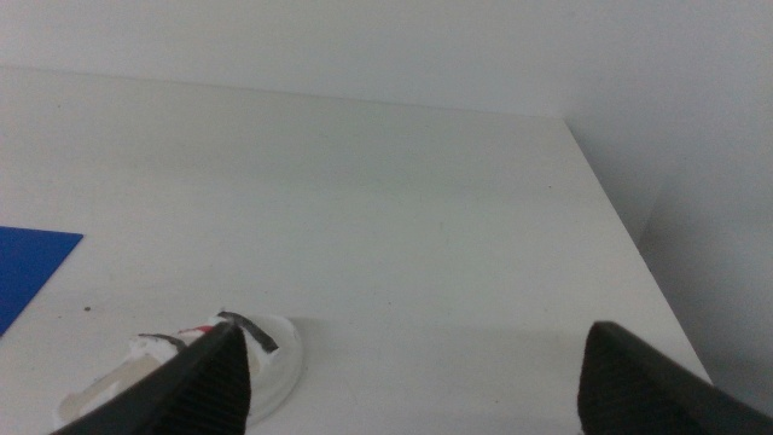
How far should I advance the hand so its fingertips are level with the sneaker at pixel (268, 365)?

14.1 cm.

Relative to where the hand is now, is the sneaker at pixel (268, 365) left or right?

Left.

